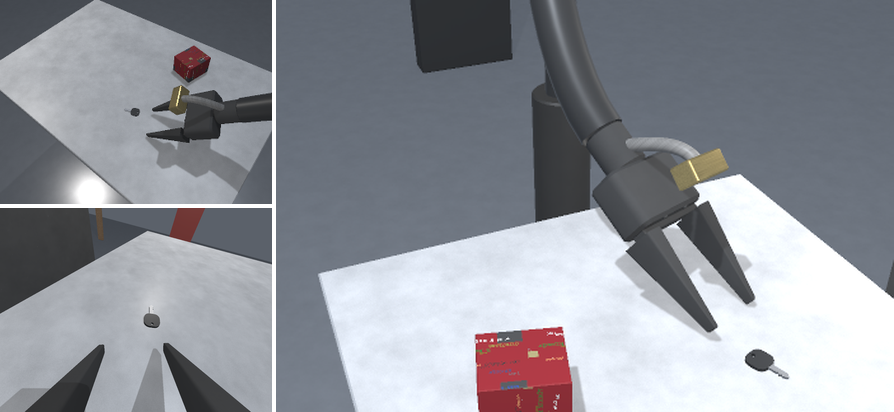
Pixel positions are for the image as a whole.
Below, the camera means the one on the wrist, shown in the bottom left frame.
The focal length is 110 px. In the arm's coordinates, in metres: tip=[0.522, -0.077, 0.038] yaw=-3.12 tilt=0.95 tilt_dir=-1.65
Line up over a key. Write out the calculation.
Key: pixel (151, 319)
Where the gripper would land if it went straight down: (133, 351)
Error right in the image ≈ 0.028 m
Error up in the image ≈ 0.048 m
Image right, in the arm's axes = (cos(yaw), sin(yaw)) = (cos(-3.12), sin(-3.12)) = (-1.000, -0.022)
Image up, in the arm's axes = (-sin(yaw), cos(yaw)) = (0.022, -1.000)
Move = error right × image right + error up × image up = 0.028 × (-1.000, -0.022) + 0.048 × (0.022, -1.000) = (-0.027, -0.049) m
Target = tip + move = (0.522, -0.077) + (-0.027, -0.049) = (0.495, -0.126) m
Distance to move = √((-0.027)² + (-0.049)²) = 0.056 m
Lined up before the move (within 0.02 m)? 0.056 ≥ 0.02, so no
